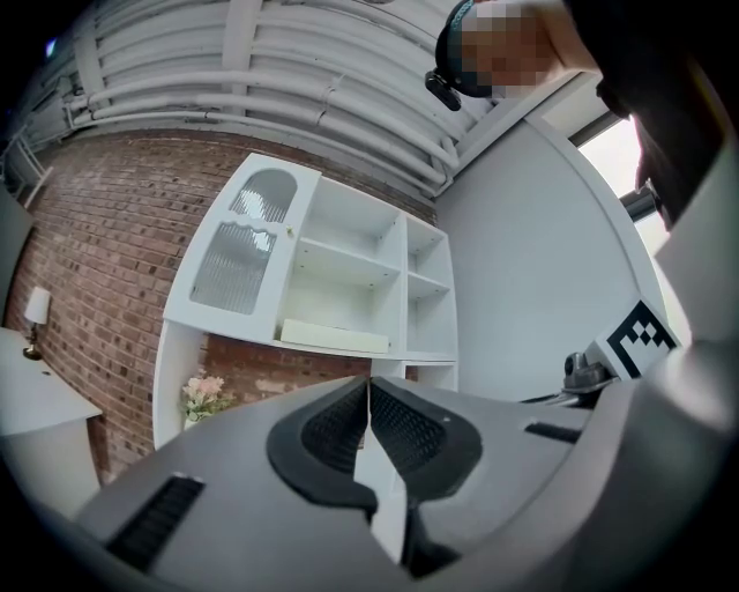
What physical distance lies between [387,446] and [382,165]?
4.858 feet

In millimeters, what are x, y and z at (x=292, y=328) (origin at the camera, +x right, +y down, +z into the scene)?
(-197, 91, 423)

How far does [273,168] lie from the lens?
1.696 feet

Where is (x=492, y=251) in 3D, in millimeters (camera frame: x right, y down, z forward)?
(799, -274, 977)

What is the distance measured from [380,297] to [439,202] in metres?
1.334

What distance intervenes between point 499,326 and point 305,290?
1039 mm

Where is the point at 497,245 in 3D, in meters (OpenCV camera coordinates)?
(0.821, -0.309, 0.952)

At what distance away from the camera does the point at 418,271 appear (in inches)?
40.60

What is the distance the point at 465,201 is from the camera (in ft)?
4.027

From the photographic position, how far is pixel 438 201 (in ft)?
5.009

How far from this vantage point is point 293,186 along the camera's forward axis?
53.5 centimetres

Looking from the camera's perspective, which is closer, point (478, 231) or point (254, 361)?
point (254, 361)

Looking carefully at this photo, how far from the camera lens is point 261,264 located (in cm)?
42.9

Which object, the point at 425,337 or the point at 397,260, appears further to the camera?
the point at 425,337

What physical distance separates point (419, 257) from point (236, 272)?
37.27 inches

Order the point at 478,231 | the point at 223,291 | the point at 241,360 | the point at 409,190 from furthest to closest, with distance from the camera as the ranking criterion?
1. the point at 409,190
2. the point at 478,231
3. the point at 241,360
4. the point at 223,291

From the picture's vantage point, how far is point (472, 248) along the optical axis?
3.674 feet

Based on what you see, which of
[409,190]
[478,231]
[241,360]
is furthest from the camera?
[409,190]

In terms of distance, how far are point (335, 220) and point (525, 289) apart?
1.081m

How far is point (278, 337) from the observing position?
16.54 inches

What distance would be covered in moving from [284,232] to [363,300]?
0.464 m

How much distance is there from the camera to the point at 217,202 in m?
0.402

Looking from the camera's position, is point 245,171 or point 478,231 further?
point 478,231
